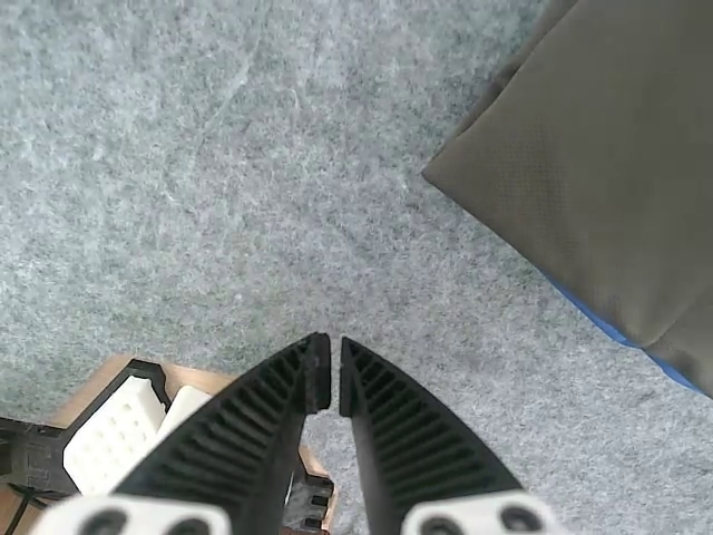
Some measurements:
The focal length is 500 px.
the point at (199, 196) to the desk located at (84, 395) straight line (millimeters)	122
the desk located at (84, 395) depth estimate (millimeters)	248
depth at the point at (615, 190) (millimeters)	160
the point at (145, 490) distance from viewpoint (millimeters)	80
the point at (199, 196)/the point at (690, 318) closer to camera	point at (690, 318)
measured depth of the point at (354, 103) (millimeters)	196
